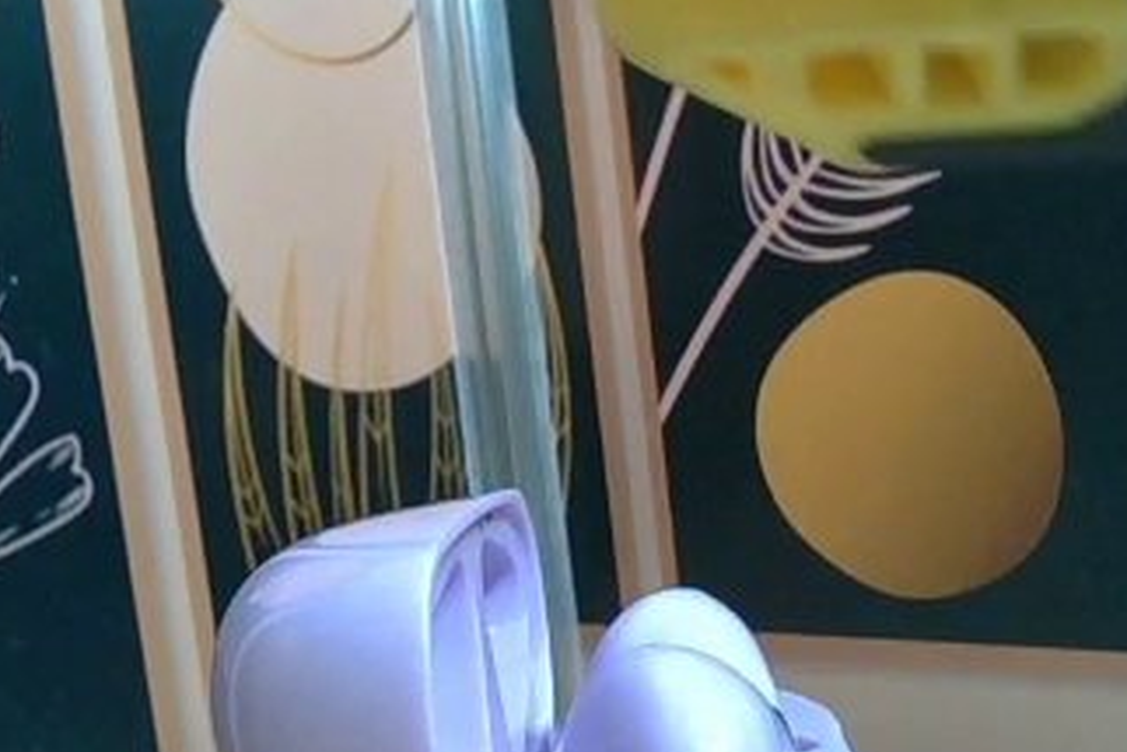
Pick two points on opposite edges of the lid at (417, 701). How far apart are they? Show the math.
Actual span ≈ 2.0 cm
Endpoints: (215, 701), (551, 701)
Span in the image = 551 - 215 = 336 px
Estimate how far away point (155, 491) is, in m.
0.658
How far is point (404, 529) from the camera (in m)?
0.081
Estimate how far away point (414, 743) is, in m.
0.072
